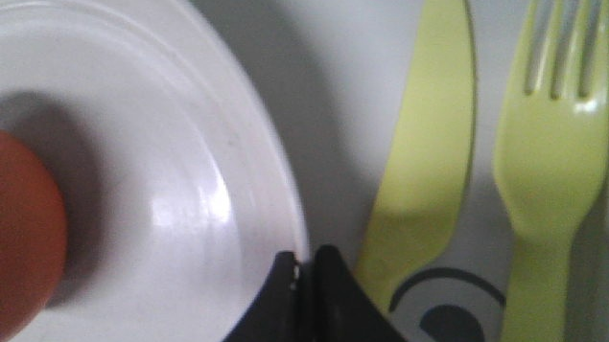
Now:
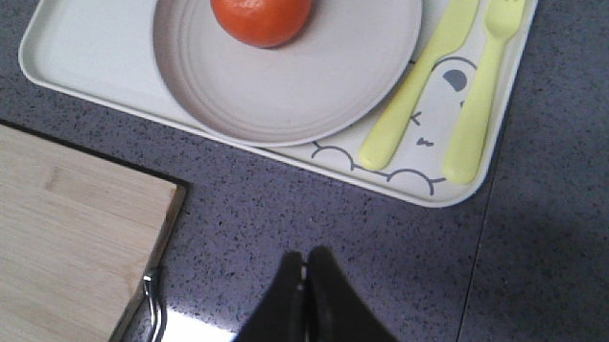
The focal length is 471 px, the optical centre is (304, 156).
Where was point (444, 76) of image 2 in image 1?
[423, 326]
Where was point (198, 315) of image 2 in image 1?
out of view
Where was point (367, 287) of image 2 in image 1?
out of view
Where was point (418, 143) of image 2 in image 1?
out of view
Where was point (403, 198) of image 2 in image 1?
out of view
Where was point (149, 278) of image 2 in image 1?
out of view
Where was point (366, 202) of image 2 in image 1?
out of view
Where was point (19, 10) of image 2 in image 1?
out of view
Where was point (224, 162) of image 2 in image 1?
out of view
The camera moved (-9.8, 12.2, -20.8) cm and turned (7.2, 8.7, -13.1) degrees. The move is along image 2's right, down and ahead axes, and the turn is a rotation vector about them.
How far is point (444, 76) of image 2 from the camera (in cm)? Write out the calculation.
In image 1: (423, 326)
Lens distortion: small
Corrected for the turn = (423, 326) rotated by (-7.2, -8.7, 13.1) degrees = (305, 407)
Disparity in y = 407 - 76 = 331 px
Pixels from centre = 407 - 156 = 251 px
Depth = (focal length * move down - pixels from centre * move ahead) / disparity = (471 * 12.2 - 251 * (-20.8)) / 331 = (5746.2 - (-5220.8)) / 331 = 10967 / 331 = 33.1 cm
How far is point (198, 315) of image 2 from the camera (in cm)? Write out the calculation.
In image 1: out of view, so can't triangulate
Depth by eye ~ 32.7 cm
